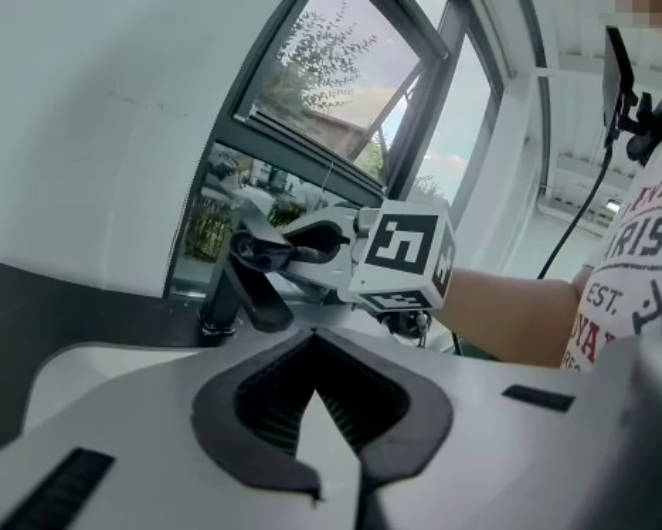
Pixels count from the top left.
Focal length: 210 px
From where this photo was taken, how far away is pixel 133,104? No need to be exact. 16 cm
Distance, pixel 150,294 to pixel 209,339? No need to be exact. 13 cm
please estimate depth for pixel 209,339
No need to be exact. 28 cm
Can you tell how much farther the camera is from pixel 131,347 than from pixel 369,286? No need to be exact. 3 cm
Give me the depth of pixel 342,54. No need to be exact. 54 cm
Measure the straight-line distance from pixel 369,286 to pixel 250,336. No need to be exact. 25 cm
Give me the direct distance from pixel 342,54 to pixel 133,104. No need to be exact. 74 cm
pixel 150,294 further than 14 cm from cam Yes
